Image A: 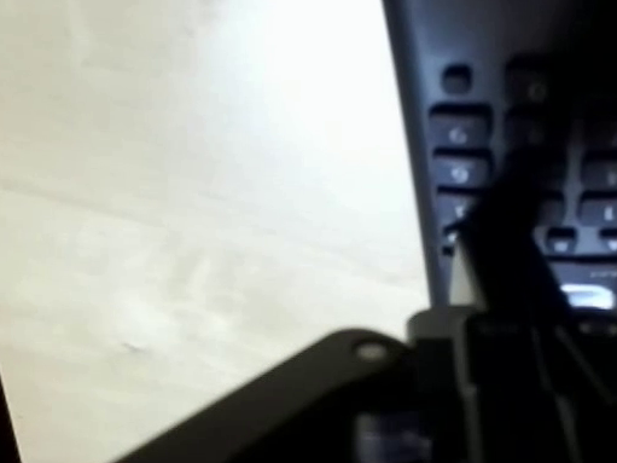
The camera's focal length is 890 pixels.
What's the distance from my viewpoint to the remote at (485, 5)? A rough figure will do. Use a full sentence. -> Relative to the camera, the remote at (485, 5) sits at a depth of 5 in.
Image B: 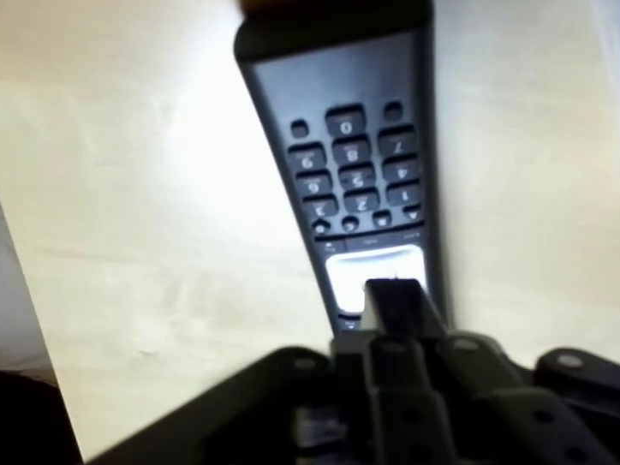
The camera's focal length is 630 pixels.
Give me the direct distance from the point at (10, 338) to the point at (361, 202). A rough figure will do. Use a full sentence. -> The point at (10, 338) and the point at (361, 202) sit about 31 in from each other.
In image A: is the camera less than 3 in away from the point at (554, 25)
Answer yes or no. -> no
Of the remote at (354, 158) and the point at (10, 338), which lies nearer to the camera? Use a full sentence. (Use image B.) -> Comparing the remote at (354, 158) with the point at (10, 338), the nearer to the camera is the remote at (354, 158).
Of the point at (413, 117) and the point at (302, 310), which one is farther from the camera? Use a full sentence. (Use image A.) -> Seen from the camera, of the point at (302, 310) and the point at (413, 117) the further one is the point at (302, 310).
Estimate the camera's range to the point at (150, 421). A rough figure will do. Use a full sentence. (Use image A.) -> The picture puts the point at (150, 421) at a depth of 13 in.
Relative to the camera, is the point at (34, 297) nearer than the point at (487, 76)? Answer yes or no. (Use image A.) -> no
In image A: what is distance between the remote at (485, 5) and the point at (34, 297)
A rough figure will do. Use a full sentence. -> A straight line from the remote at (485, 5) to the point at (34, 297) would be 7 in long.
